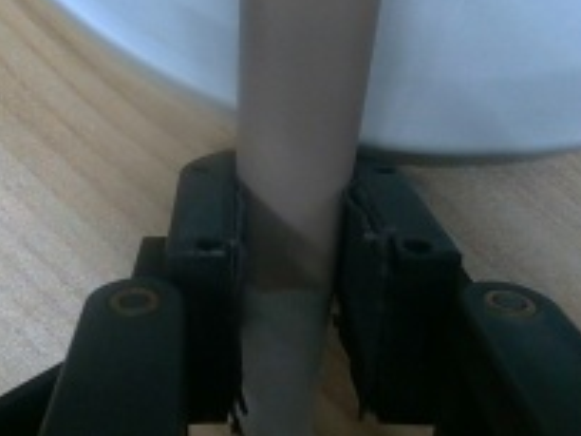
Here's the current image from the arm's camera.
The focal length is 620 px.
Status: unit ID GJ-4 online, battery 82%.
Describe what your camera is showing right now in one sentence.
Two dark gripper fingers are on either side of a long, smooth, greyish object above a light wood-grain surface, with a pale, curved-edged item behind it.
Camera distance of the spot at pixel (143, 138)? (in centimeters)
roughly 11.1 centimeters
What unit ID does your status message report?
Unit ID GJ-4
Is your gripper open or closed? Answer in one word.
Closed
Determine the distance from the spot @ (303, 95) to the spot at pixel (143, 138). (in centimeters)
roughly 4.6 centimeters
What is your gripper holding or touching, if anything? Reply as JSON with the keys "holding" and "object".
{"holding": true, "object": "smooth grey-brown rod-like object"}
